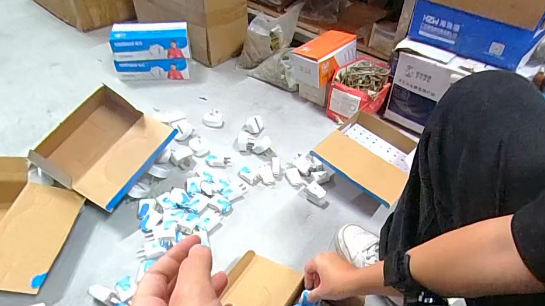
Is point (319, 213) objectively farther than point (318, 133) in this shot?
No

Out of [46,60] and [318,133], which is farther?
[46,60]

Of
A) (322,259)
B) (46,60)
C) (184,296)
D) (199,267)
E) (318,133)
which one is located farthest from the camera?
(46,60)

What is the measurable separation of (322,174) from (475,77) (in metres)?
0.48

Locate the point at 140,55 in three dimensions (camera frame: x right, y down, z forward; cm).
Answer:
(-37.6, -28.1, 100.9)

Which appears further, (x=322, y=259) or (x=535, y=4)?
(x=535, y=4)

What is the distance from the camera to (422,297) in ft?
1.15

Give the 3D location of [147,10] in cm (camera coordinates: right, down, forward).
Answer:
(-41.1, -47.4, 116.8)

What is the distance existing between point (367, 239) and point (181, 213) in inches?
15.26

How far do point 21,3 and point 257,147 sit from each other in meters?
1.12

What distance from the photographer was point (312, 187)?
768mm

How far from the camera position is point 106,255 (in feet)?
2.19

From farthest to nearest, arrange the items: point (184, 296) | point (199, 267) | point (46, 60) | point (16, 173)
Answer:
point (46, 60) → point (16, 173) → point (199, 267) → point (184, 296)

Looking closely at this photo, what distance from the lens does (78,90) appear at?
1015 mm

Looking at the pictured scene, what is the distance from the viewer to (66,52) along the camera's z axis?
1.13 m

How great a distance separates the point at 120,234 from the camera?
699 mm

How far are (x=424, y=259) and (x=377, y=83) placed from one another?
663 millimetres

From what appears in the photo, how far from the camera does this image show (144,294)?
0.635 feet

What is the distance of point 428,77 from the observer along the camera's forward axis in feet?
2.68

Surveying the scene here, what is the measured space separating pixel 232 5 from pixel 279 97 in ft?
1.03

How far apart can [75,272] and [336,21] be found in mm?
1022

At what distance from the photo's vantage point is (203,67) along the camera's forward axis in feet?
3.79

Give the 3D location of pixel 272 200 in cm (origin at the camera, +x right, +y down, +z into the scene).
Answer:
(0.0, 11.0, 77.8)
